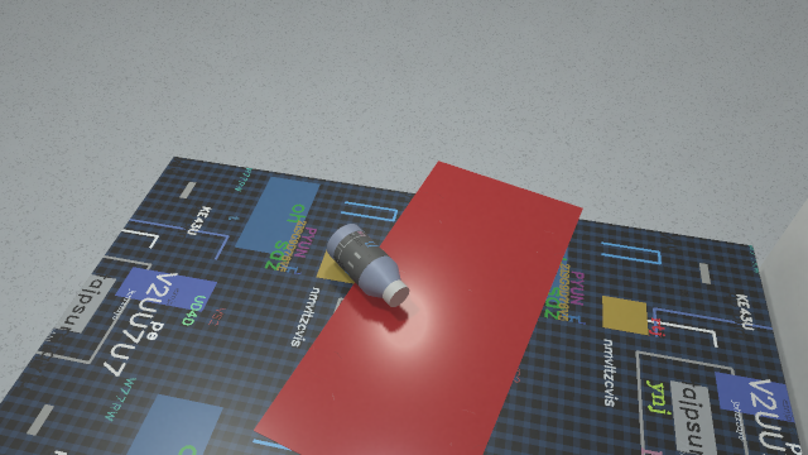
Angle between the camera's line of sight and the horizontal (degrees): 47
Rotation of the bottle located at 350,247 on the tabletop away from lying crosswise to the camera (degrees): 51
